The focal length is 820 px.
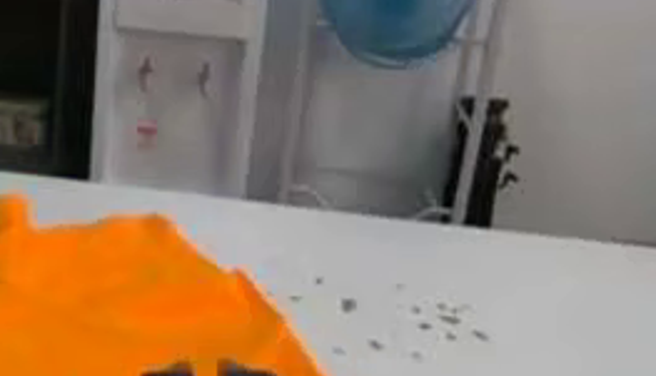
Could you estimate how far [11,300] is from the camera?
0.393 metres

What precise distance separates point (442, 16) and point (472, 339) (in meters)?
1.065

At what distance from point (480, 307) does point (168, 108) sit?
1101 mm

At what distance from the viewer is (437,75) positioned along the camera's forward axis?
186.3 cm

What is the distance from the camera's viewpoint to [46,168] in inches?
63.87

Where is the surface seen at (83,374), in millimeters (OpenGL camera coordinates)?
(-107, -82, -346)

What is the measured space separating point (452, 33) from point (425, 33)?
51 millimetres

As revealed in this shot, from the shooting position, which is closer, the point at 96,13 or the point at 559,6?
the point at 96,13

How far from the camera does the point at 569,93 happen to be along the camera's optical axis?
1927 mm

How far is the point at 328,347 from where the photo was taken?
409mm

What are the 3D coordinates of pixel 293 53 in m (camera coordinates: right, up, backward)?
(-0.080, 0.283, -1.738)

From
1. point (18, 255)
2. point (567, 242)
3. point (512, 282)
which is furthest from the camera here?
point (567, 242)

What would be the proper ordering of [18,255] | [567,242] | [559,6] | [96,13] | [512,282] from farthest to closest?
[559,6]
[96,13]
[567,242]
[512,282]
[18,255]

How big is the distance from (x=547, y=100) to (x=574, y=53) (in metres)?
0.114

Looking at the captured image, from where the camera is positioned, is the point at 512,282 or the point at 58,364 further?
the point at 512,282

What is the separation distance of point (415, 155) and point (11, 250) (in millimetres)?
1533

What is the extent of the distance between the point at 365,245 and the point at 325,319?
0.117 metres

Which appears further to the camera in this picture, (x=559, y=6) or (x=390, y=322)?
(x=559, y=6)

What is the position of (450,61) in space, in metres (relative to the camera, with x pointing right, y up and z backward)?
(0.253, 0.276, -1.856)

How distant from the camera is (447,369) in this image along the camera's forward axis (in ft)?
1.344

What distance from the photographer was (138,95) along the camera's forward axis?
1.475 metres

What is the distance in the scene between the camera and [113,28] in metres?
1.412

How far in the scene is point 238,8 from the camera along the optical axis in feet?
4.684
